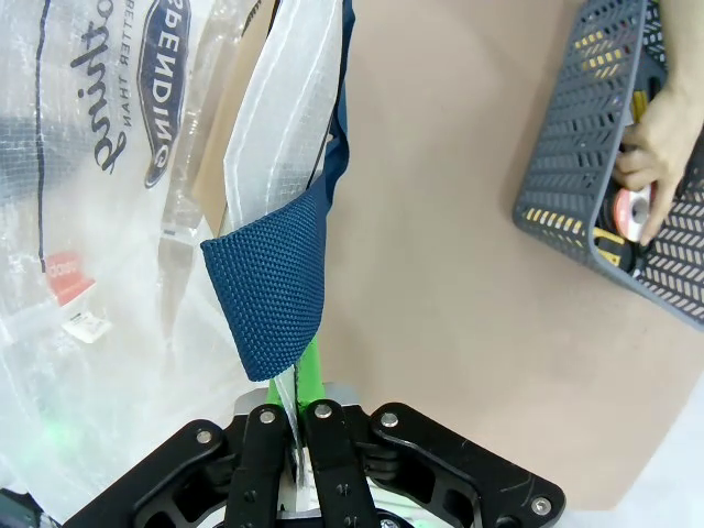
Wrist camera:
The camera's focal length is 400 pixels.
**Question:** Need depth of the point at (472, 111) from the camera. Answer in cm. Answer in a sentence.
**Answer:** The depth of the point at (472, 111) is 34 cm.

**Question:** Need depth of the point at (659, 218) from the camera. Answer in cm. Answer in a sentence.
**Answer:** The depth of the point at (659, 218) is 31 cm.

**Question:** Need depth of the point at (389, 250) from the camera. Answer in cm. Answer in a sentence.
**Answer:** The depth of the point at (389, 250) is 37 cm.

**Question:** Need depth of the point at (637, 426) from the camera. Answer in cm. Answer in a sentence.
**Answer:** The depth of the point at (637, 426) is 44 cm.

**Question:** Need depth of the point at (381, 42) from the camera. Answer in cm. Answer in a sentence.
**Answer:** The depth of the point at (381, 42) is 33 cm.

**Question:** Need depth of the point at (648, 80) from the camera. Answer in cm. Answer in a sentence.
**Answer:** The depth of the point at (648, 80) is 33 cm.

